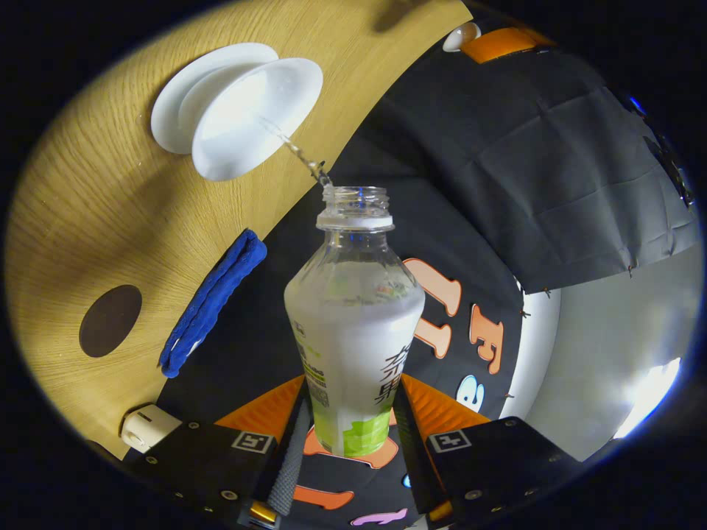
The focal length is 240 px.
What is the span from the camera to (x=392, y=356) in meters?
0.08

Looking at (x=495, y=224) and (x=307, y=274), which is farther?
(x=495, y=224)

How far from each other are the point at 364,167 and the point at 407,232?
282mm

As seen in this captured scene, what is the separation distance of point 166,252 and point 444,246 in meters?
0.78

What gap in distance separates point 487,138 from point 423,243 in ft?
1.97

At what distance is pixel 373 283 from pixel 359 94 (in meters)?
0.46

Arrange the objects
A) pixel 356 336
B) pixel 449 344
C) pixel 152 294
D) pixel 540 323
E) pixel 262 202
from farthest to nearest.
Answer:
pixel 540 323 > pixel 449 344 > pixel 262 202 > pixel 152 294 > pixel 356 336

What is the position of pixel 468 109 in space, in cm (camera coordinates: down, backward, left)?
(-72.7, -68.0, -47.0)

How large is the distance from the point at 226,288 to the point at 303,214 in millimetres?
349

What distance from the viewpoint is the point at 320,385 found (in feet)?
0.29

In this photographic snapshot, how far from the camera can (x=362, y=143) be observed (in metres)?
0.71

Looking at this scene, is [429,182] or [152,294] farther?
[429,182]

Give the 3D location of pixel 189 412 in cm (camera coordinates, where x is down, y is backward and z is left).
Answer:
(38.1, -33.7, 37.6)

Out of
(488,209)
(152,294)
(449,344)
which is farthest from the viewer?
(488,209)

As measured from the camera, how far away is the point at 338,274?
0.08 meters

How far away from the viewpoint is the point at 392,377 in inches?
3.45

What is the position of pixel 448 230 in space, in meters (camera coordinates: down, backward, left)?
(-0.147, -0.814, -0.347)

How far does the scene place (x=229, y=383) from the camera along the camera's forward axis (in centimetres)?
40.3

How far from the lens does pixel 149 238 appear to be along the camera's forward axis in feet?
0.43

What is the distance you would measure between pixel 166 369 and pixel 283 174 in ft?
1.39

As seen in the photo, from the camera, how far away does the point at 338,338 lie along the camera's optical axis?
72 mm

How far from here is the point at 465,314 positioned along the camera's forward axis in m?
0.76
